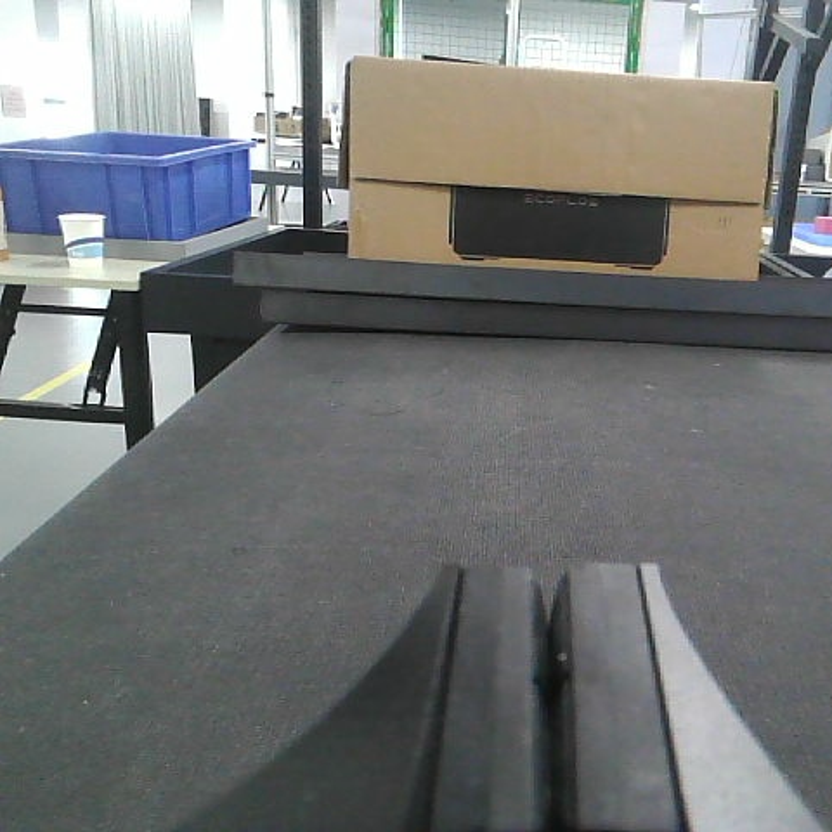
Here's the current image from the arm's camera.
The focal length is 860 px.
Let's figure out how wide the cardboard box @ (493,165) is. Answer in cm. 21.0cm
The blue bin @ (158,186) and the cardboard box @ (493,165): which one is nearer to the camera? Pretty sure it's the cardboard box.
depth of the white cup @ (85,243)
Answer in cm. About 137.2cm from the camera.
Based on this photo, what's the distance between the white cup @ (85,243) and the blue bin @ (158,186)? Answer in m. Straight line: 0.152m.
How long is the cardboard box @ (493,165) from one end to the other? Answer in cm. I make the cardboard box @ (493,165) about 45.3cm.
